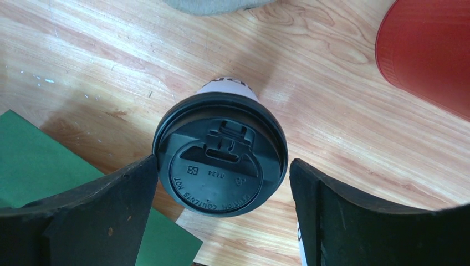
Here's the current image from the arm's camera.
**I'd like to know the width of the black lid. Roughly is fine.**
8 cm

